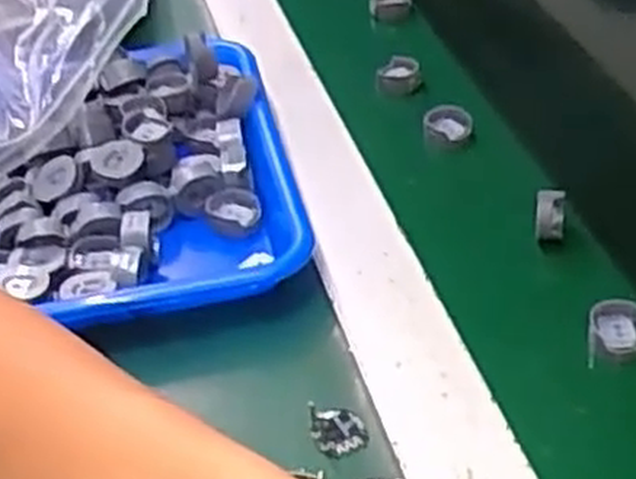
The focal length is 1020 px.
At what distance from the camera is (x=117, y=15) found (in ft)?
1.763

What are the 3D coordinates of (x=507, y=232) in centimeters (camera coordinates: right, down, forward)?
(10.2, -0.4, 54.9)

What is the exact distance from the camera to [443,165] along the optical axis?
0.613 metres

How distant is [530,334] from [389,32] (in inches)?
13.01

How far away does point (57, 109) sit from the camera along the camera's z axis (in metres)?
0.544

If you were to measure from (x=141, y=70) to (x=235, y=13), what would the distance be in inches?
5.25

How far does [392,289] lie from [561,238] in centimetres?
9.9

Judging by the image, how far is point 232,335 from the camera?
0.498 meters

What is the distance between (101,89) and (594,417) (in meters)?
0.348

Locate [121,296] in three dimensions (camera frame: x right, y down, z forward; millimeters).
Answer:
(-91, 27, 474)

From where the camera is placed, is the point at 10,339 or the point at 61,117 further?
the point at 61,117

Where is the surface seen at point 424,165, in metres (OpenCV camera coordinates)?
(0.064, -0.044, 0.617)

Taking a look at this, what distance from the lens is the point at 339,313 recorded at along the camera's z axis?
491mm

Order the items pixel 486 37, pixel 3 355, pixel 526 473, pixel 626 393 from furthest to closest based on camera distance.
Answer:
1. pixel 486 37
2. pixel 626 393
3. pixel 526 473
4. pixel 3 355

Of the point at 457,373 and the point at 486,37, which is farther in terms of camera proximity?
the point at 486,37

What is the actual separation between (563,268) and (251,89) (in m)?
0.209

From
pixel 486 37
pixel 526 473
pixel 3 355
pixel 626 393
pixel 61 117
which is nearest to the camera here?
pixel 3 355

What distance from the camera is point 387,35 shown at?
75.0cm

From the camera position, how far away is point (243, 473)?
26.8 cm

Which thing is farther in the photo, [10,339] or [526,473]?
[526,473]

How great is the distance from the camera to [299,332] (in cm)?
48.9

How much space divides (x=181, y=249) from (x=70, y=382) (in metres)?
0.242

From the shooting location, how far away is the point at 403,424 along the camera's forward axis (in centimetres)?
43.1
